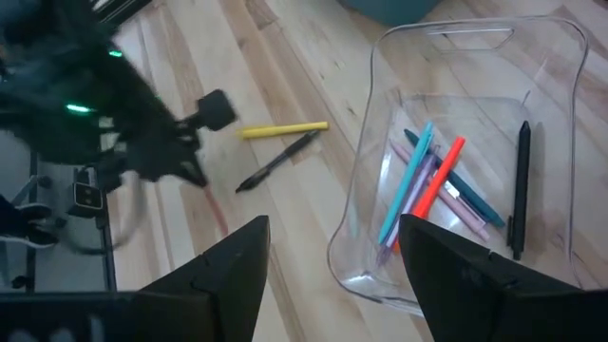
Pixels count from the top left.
Straight-line distance, point (563, 214) to point (383, 25)?
A. 224 mm
B. 321 mm
Answer: B. 321 mm
Please tell me the depth of point (522, 47) as seen from the camera.
A. 541 mm
B. 359 mm
C. 239 mm
Answer: B. 359 mm
Could you check if point (383, 25) is closer to the camera than 200 mm?
A. No
B. Yes
Answer: A. No
What's the distance to point (47, 80) from the camera position?
A. 492 mm
B. 345 mm
C. 242 mm
D. 701 mm
Answer: C. 242 mm
Please give distance of point (522, 47) from point (47, 80).
A. 480 mm
B. 885 mm
C. 3012 mm
D. 1633 mm
Answer: A. 480 mm
